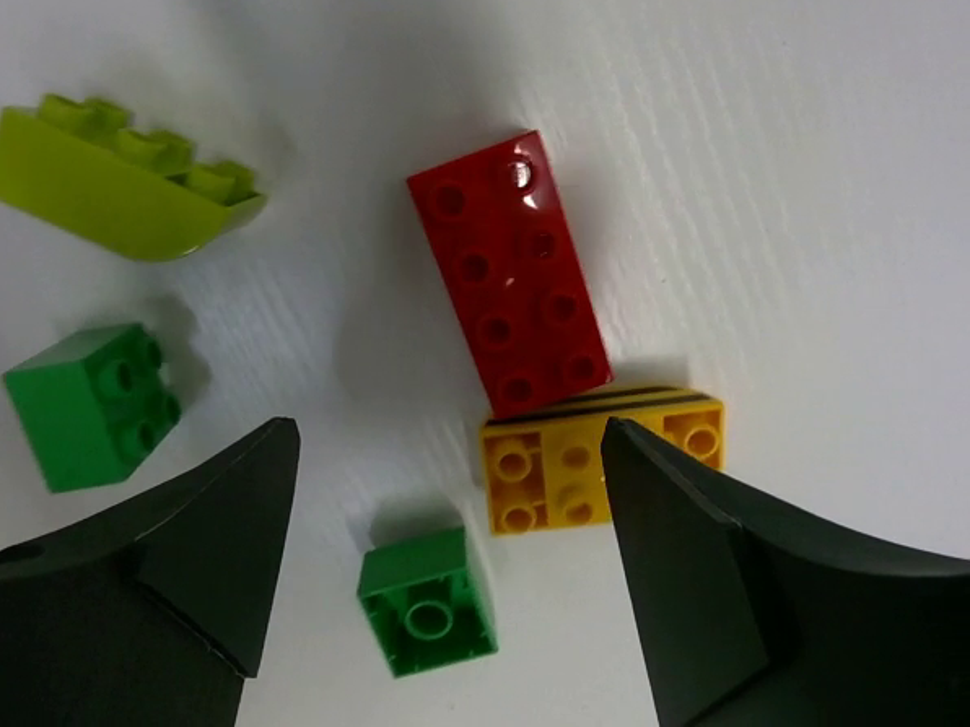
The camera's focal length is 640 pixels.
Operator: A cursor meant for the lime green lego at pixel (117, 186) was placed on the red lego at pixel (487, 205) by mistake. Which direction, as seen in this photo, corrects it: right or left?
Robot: left
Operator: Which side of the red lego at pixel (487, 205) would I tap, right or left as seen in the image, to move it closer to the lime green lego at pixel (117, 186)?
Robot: right
